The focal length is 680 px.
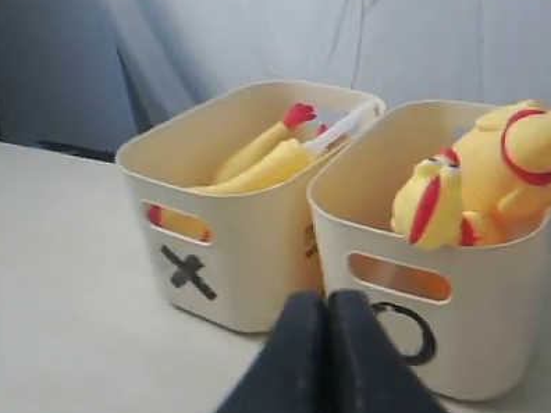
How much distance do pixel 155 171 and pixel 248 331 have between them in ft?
0.575

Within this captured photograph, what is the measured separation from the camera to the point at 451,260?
440 millimetres

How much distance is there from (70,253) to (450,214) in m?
0.496

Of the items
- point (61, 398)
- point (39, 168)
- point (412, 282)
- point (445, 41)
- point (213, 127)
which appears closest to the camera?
point (412, 282)

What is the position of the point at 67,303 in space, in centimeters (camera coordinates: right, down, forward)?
(-19.5, 9.1, 67.4)

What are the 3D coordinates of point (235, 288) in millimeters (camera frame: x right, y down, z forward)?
(-32, 67, 573)

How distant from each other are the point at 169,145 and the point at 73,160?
0.341m

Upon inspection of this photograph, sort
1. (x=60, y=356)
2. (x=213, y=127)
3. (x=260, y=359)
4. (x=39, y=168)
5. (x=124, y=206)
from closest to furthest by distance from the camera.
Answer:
(x=260, y=359) → (x=60, y=356) → (x=213, y=127) → (x=124, y=206) → (x=39, y=168)

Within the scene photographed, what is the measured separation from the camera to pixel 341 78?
2.893ft

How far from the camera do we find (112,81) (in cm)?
131.5

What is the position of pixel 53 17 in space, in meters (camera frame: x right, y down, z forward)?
(-0.415, -0.356, 1.306)

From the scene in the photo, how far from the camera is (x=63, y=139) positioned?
1492 mm

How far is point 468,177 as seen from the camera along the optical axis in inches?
19.58

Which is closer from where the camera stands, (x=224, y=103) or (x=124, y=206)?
(x=224, y=103)

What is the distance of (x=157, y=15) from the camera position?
104.7cm

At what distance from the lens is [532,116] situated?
0.432m

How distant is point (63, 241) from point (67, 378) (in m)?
0.225

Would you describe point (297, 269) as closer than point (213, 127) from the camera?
Yes

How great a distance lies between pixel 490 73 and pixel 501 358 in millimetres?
391

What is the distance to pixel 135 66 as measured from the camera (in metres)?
1.193

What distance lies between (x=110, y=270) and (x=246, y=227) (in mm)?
238

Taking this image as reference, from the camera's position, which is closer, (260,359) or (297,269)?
(260,359)

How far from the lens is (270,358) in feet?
0.308
